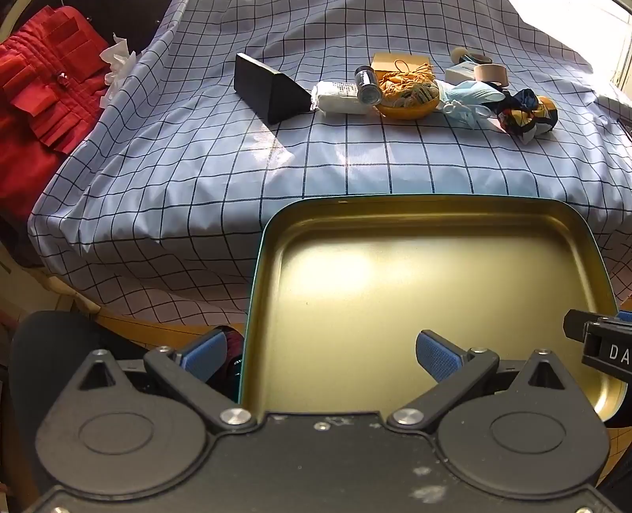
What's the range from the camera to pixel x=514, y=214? 9.2 in
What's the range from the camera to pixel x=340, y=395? 7.3 in
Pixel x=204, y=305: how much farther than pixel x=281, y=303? 8.2 in
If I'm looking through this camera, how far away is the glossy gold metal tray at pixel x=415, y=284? 8.7 in
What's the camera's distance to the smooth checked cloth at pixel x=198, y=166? 12.0 in
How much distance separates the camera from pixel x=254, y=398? 7.2 in
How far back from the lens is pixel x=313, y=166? 10.9 in
